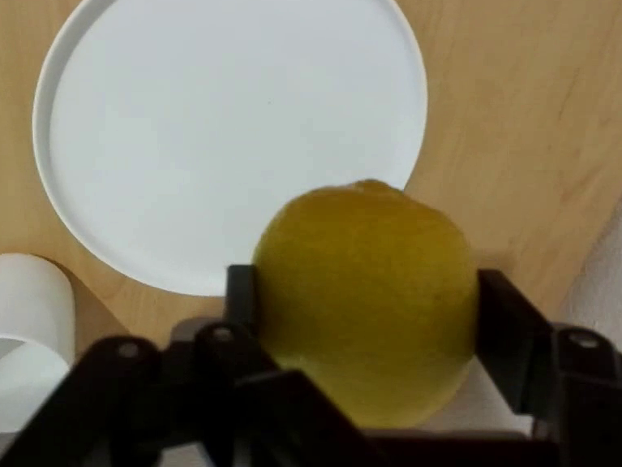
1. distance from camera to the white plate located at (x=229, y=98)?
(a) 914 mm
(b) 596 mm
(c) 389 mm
c
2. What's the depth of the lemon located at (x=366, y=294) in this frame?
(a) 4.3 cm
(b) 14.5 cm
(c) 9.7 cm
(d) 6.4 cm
b
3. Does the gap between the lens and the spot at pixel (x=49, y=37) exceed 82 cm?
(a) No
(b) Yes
a
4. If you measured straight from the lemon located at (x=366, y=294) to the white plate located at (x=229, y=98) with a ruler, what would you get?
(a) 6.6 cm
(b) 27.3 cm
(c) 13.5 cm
b
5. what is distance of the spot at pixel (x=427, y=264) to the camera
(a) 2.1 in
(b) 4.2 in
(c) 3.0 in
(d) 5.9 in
d
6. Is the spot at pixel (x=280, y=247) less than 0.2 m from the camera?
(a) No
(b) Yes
b
